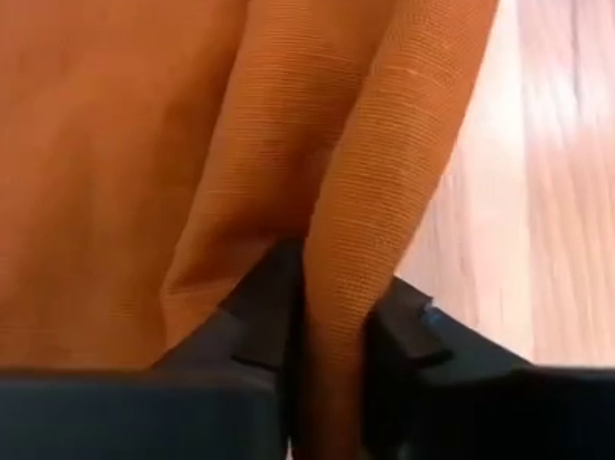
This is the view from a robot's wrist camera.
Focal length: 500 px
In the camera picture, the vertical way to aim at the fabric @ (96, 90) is up.
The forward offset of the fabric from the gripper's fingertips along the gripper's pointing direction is 1.1 centimetres.
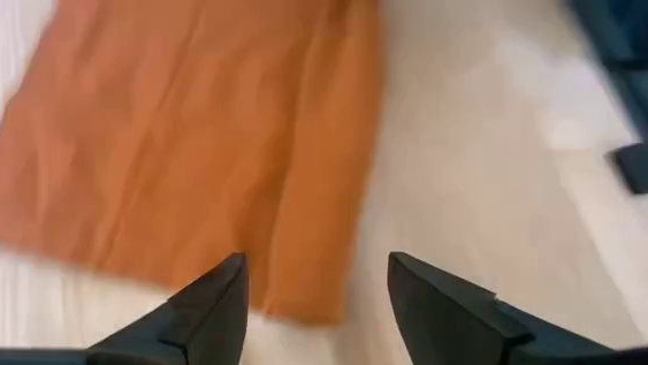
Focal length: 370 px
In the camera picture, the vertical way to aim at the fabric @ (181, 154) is up.
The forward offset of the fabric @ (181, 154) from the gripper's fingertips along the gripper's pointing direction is 12.1 centimetres.
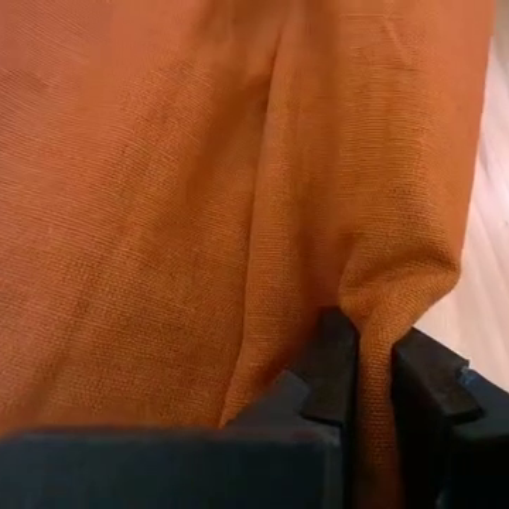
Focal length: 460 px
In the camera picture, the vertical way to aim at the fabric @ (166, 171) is up.
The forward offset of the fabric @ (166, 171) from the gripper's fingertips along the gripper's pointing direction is 0.5 centimetres.
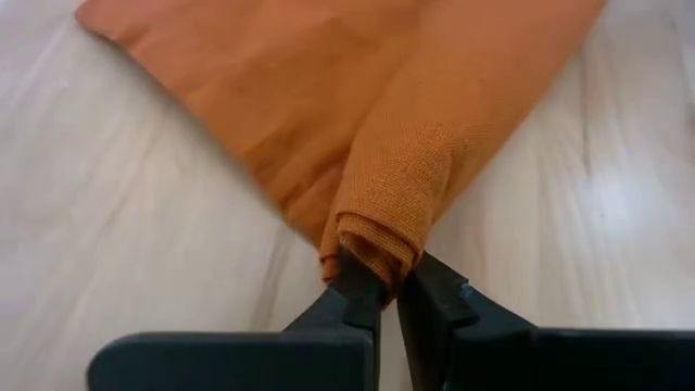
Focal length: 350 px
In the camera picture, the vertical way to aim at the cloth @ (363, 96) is up.
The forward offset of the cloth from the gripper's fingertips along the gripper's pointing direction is 4.1 centimetres.
